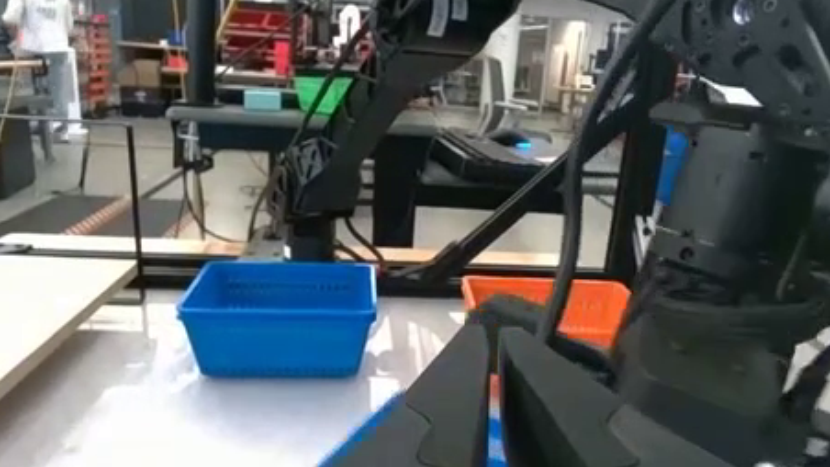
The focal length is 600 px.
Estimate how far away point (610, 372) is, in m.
0.246
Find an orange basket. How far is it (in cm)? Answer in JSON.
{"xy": [595, 306], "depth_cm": 57.3}
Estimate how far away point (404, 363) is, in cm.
51.9
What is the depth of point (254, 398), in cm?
44.7
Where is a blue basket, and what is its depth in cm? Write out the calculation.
Pixel: (278, 317)
Endpoints: (180, 318), (373, 318)
Size in pixels = 373 - 180 = 193 px
True size: about 14.3 cm
Depth = focal length * true size / size in pixels = 600 * 14.3 / 193 = 44.5 cm
